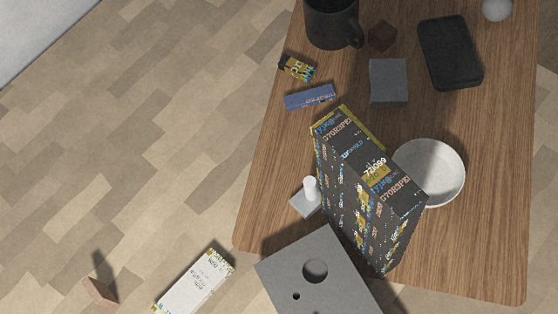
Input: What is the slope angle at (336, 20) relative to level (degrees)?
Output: 90°.
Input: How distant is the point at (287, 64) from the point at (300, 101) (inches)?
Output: 2.6 in.
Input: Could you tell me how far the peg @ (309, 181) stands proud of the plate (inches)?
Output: 1.9 in.
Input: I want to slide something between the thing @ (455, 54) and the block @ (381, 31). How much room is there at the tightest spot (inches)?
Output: 1.4 in.
